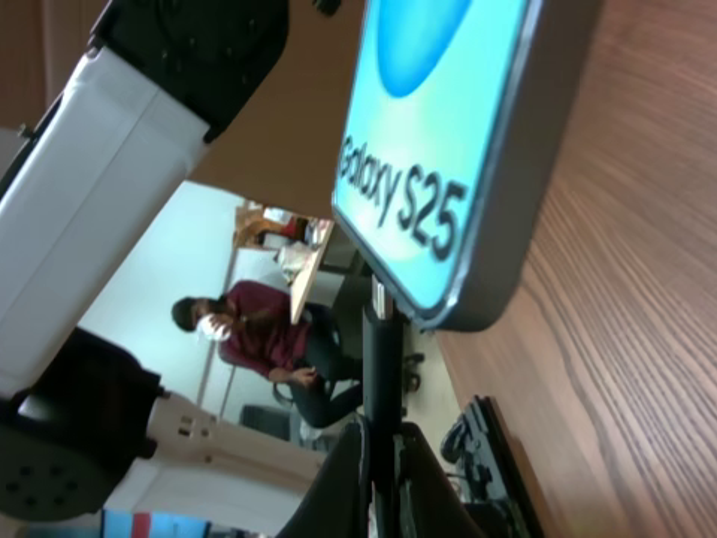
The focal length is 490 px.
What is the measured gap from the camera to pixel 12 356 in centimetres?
24.2

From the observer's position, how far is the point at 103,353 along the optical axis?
12.25 inches

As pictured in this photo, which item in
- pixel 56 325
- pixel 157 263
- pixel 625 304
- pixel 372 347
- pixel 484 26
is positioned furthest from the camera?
pixel 157 263

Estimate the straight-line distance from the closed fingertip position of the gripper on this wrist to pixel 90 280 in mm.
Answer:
193

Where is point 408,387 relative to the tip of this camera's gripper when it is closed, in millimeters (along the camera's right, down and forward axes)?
(261, 588, 2440)

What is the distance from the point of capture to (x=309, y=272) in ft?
7.11

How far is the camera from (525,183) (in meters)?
0.04

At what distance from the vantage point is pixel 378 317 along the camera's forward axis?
0.300 feet

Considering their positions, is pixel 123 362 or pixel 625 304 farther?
pixel 625 304

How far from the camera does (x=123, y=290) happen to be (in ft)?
10.21

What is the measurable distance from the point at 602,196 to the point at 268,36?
35.8cm

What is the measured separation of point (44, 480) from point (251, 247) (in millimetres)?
2092

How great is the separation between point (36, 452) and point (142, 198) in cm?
14.6

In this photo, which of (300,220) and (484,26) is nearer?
(484,26)

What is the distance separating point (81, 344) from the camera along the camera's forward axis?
30.4 centimetres

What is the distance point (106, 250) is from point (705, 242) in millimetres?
377

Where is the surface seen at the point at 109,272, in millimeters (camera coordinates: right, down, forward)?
(-119, 2, 237)

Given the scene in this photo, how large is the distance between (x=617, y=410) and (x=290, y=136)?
581mm

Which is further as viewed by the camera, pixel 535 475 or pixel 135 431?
pixel 535 475

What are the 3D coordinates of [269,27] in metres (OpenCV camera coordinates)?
(-0.035, -0.095, 0.192)

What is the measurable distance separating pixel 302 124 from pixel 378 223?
0.71m

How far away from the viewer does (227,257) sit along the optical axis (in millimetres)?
3134

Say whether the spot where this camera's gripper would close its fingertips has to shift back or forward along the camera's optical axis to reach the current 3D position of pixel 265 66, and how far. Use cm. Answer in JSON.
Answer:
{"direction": "forward", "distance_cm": 10.8}

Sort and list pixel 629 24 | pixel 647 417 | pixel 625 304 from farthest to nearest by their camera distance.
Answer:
pixel 629 24 > pixel 625 304 > pixel 647 417

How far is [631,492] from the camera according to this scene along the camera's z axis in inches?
13.73

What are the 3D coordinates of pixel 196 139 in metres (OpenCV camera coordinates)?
(-0.069, -0.055, 0.211)

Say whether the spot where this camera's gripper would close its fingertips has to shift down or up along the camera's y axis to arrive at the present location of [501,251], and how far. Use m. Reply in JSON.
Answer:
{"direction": "up", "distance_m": 0.036}
